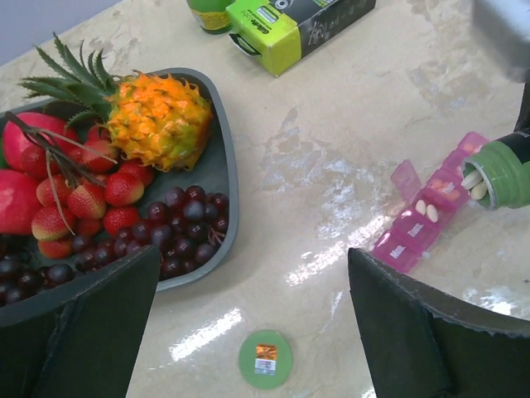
**Question:** Would the small green bottle at <210, 14> remain out ahead of the end effector after it moves 70 cm forward?
[A] Yes [B] No
**Answer:** B

**Question:** How far away is the green pill bottle at <501, 162> from the hand's fingertips?
[A] 17.7 cm [B] 31.2 cm
**Answer:** A

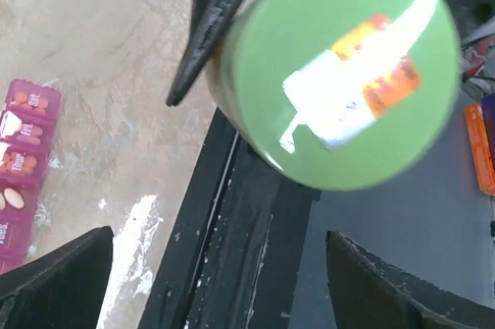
**Question:** Would the white pill at <13, 198> remain out ahead of the end effector after it moves 30 cm forward?
[A] Yes [B] No
**Answer:** B

